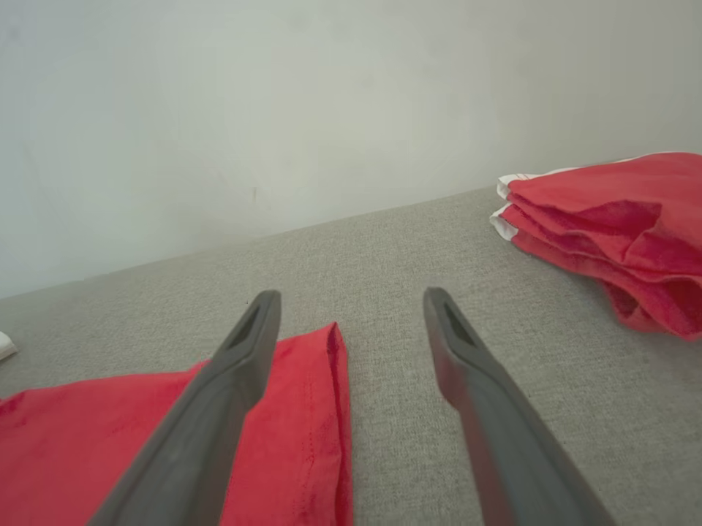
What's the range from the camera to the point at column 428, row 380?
164 millimetres
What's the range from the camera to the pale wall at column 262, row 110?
450 millimetres
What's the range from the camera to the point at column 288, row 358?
189 millimetres
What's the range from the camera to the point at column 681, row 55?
406 millimetres
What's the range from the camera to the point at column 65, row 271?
564 millimetres
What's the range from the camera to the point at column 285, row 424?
159 millimetres
